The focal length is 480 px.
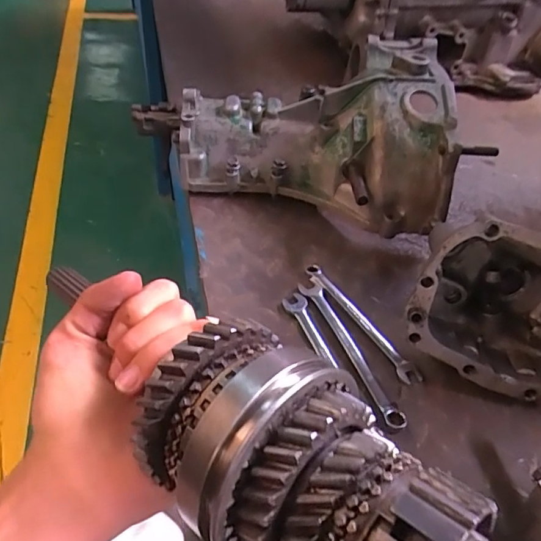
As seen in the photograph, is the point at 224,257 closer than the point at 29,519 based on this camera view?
No

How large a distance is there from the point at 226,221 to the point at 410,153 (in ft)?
0.696

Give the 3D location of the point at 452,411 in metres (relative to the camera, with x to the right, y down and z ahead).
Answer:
(0.153, 0.119, 0.404)

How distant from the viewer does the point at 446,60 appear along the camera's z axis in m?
0.818

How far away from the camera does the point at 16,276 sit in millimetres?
1409

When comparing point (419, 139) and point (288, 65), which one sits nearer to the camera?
point (419, 139)

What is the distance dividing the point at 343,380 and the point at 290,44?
986 millimetres

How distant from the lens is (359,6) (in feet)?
2.450

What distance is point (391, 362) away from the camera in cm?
42.8

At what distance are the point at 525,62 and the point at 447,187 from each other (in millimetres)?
489

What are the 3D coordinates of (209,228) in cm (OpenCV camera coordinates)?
(-6.8, -4.7, 53.6)

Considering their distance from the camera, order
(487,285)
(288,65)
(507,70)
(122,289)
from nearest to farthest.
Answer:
(122,289) < (487,285) < (507,70) < (288,65)

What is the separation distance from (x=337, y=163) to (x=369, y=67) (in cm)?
12.5

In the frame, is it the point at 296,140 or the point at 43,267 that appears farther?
the point at 43,267

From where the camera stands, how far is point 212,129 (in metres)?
0.546

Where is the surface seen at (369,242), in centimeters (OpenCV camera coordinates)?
(11.3, -3.2, 54.6)

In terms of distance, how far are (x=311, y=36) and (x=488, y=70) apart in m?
0.366

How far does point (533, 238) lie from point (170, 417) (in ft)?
0.979

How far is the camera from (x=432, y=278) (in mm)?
378

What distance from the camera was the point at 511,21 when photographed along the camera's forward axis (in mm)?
791

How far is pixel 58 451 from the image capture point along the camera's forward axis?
0.210 meters

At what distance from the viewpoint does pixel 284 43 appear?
1.033m

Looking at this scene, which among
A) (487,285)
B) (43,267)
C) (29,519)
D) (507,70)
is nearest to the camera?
(29,519)
